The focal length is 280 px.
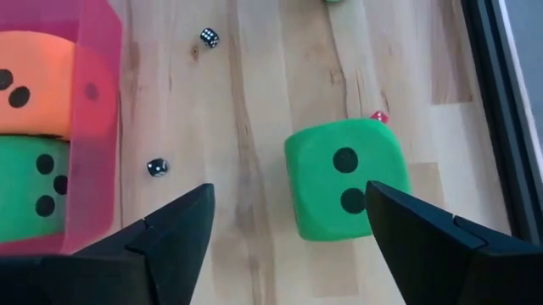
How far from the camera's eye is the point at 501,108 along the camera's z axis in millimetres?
248

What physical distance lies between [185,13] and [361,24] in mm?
187

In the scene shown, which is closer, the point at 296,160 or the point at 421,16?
the point at 296,160

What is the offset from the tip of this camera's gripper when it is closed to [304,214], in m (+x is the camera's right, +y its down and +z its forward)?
(0.012, 0.024, 0.075)

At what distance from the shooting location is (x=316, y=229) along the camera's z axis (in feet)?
0.597

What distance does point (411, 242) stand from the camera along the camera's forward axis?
7.8cm

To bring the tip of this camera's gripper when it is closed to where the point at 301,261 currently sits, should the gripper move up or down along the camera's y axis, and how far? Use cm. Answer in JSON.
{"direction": "down", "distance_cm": 8.2}

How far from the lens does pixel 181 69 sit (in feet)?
0.942

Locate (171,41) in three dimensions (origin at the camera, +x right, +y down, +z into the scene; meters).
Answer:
(-0.104, -0.116, 0.293)

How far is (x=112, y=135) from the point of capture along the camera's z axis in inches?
10.71

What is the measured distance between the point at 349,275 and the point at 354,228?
95 millimetres

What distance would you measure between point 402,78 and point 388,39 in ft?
0.142

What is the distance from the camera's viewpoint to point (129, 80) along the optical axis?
0.289 meters

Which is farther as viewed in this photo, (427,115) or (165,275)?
(427,115)

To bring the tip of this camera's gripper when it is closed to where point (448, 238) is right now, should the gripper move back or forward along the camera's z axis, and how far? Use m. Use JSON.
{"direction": "back", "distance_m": 0.045}

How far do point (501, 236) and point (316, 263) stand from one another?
0.205 meters

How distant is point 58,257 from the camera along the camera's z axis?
37 mm

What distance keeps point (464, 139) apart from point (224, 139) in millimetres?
228

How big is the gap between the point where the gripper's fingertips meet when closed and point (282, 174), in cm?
15.6

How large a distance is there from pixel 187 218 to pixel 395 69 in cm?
26.3

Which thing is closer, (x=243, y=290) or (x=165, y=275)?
(x=165, y=275)

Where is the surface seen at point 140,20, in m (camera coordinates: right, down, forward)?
(-0.140, -0.142, 0.299)

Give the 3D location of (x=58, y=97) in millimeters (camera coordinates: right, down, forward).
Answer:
(-161, -41, 209)

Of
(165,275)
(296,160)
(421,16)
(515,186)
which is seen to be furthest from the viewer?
(421,16)

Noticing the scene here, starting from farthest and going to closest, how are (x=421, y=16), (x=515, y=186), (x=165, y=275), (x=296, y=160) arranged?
(x=421, y=16), (x=515, y=186), (x=296, y=160), (x=165, y=275)

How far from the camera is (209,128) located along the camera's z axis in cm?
27.6

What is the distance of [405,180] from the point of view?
0.181 m
